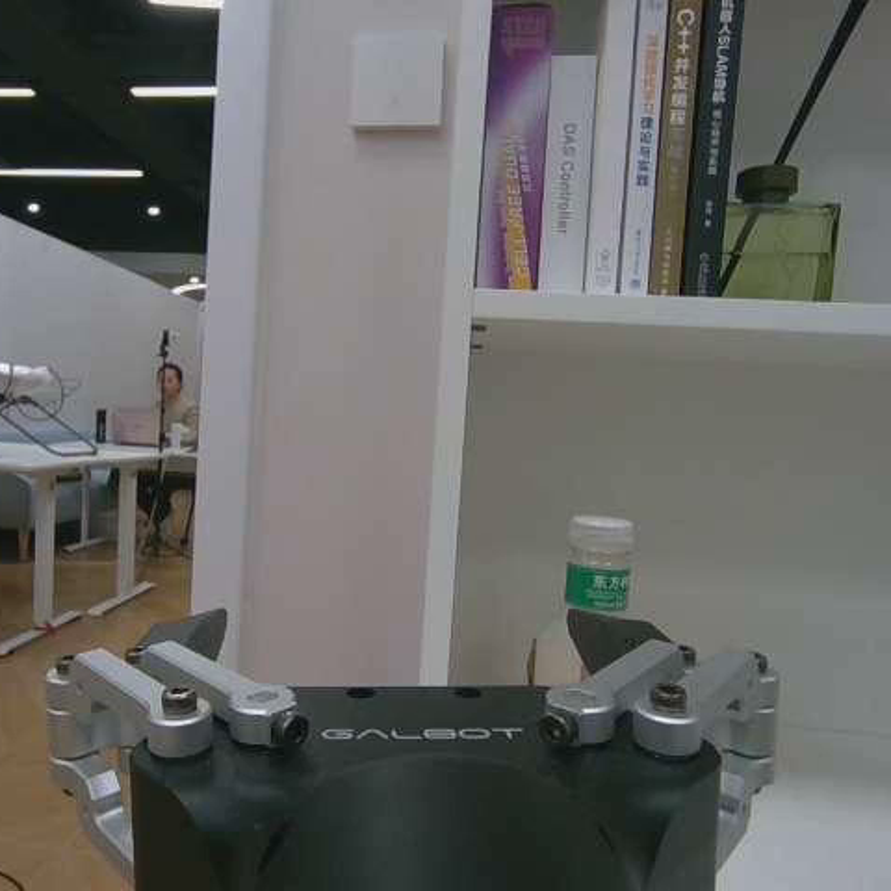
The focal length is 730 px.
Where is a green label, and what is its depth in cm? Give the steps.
Pixel: (591, 589)
Edges: (567, 585), (628, 592)
Size in the image = √((628 − 567)² + (592 − 585)²) = 61 px
Physical size ≈ 3.9 cm
Depth = focal length × physical size / size in the image = 730 × 3.9 / 61 = 46.7 cm
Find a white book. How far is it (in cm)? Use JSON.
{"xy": [574, 73], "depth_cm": 49.2}
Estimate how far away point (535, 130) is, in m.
0.50
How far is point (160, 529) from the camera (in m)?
4.79
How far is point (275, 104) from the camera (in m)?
0.72
